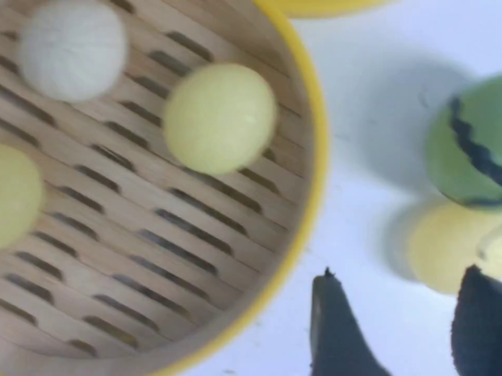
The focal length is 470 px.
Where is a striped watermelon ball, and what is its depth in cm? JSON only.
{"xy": [482, 137], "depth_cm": 20.2}
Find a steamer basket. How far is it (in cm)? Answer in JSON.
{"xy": [152, 261], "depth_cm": 24.8}
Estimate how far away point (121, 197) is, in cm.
24.7
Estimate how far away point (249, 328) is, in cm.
28.1
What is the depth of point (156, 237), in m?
0.248
